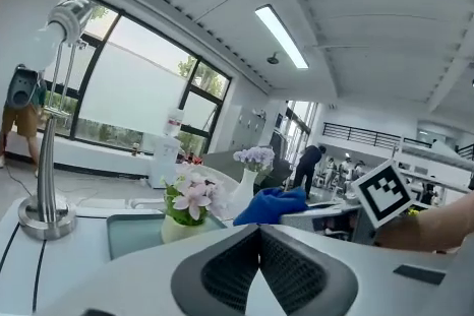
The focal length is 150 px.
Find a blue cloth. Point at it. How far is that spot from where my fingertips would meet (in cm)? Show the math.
Where the fingertips would meet: pixel (267, 220), depth ~ 11.0 cm
Blue cloth: pixel (274, 202), depth ~ 24.4 cm
Ahead = object depth - fingertip depth = 24.4 - 11.0 = 13.4 cm
Right of the fingertips ~ 2.0 cm
Down from the fingertips ~ 3.4 cm
Total distance = sqrt(ahead**2 + right**2 + down**2) = sqrt(13.4**2 + 2.0**2 + 3.4**2) = 14.0 cm
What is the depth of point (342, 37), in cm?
169.8
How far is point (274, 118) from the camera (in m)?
4.483
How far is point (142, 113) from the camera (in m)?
2.377
